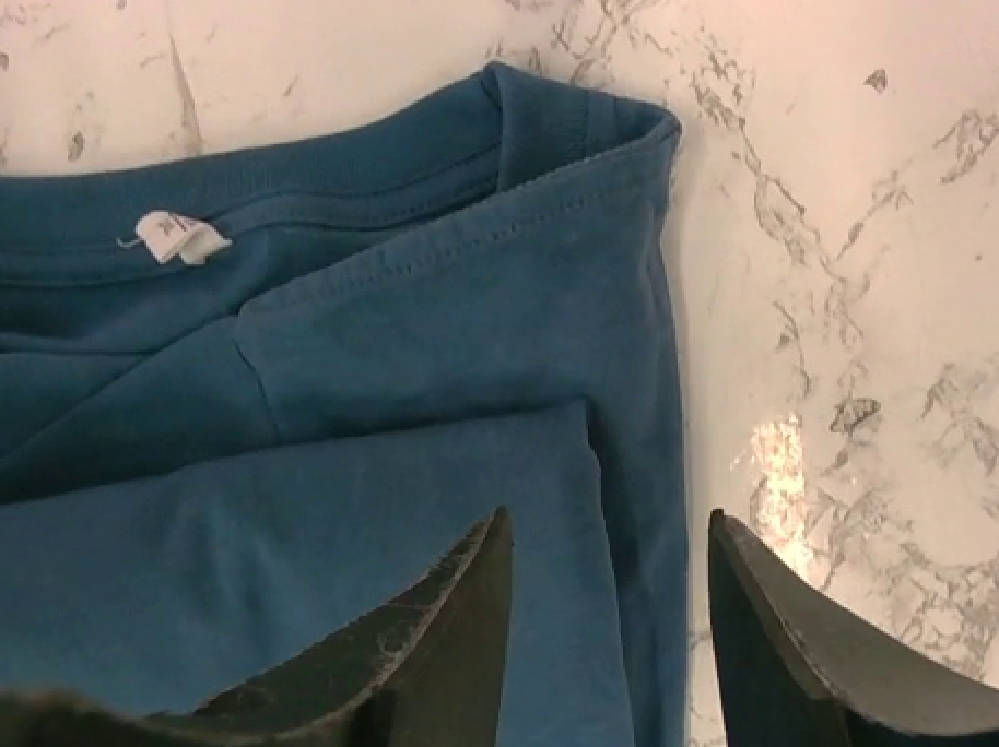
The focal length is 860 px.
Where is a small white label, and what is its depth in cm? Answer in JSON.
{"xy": [169, 234], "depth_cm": 19.3}
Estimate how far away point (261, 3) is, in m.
0.211
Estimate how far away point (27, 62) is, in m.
0.214
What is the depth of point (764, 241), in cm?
21.2
